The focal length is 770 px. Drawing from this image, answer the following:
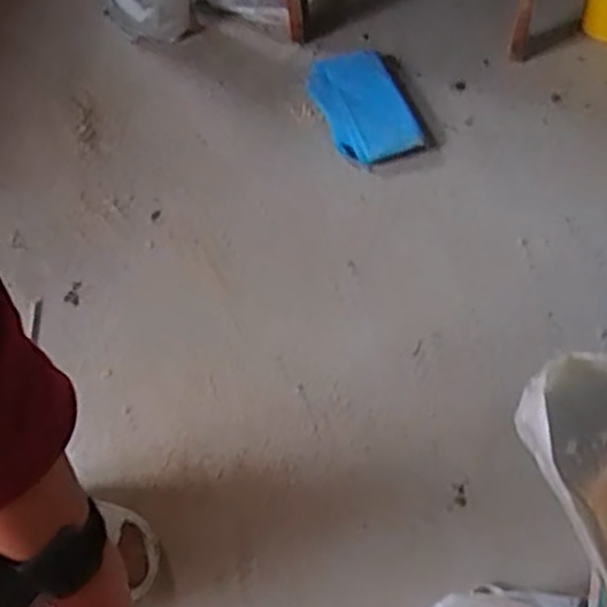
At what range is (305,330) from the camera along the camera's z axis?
1.09 m

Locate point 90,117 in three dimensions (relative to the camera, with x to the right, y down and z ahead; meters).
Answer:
(-0.369, -0.323, 1.361)

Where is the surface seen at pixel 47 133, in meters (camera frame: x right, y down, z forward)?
(-0.445, -0.296, 1.369)

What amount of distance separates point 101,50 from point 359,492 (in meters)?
0.99

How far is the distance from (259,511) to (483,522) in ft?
0.90

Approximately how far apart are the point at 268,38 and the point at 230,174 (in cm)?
31.3

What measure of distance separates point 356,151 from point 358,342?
13.92 inches

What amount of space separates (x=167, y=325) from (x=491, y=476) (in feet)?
1.64

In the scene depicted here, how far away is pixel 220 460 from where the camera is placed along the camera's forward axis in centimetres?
100.3

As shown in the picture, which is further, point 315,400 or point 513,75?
point 513,75

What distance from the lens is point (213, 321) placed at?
44.04 inches

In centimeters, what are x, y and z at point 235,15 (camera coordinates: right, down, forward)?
(-12.9, -54.8, 148.0)

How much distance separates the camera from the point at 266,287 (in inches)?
44.82

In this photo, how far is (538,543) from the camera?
34.26 inches

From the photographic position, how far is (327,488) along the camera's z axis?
0.96 m

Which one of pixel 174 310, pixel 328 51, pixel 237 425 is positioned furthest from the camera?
pixel 328 51

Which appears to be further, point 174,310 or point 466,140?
point 466,140

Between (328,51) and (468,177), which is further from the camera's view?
(328,51)

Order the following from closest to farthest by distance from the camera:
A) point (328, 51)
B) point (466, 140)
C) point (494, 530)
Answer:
point (494, 530), point (466, 140), point (328, 51)

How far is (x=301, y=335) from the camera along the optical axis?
109.0 centimetres

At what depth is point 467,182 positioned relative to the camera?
1.22m

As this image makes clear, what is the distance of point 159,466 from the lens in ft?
3.31

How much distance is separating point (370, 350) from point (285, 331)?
124 millimetres
